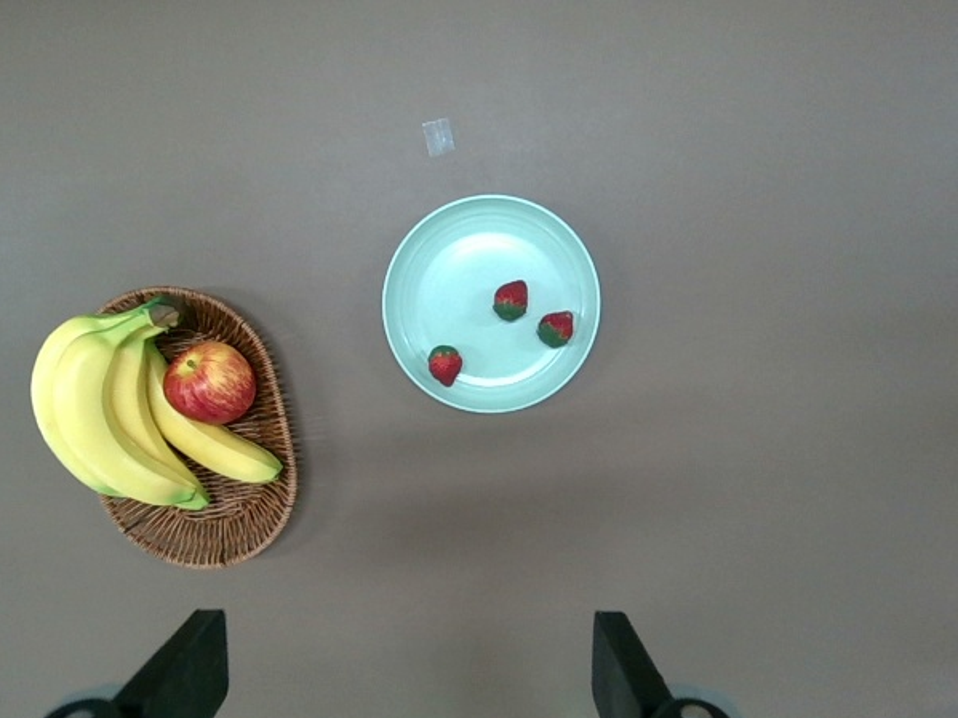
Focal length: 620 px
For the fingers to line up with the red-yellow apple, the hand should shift 203 millimeters to the left.
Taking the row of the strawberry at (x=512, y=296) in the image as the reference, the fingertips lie below it.
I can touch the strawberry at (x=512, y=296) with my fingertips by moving 64 millimeters to the right, 112 millimeters up and 403 millimeters forward.
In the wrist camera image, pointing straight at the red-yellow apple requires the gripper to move up.
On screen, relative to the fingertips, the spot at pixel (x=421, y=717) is lower.
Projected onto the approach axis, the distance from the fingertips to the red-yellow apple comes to 387 millimeters.
